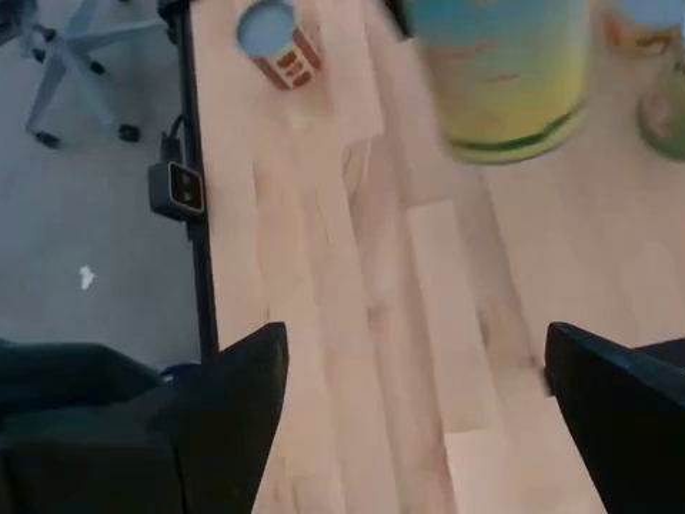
Straight-line range from the fingertips to the can at column 277, row 44: three hundred eighty-seven millimetres.
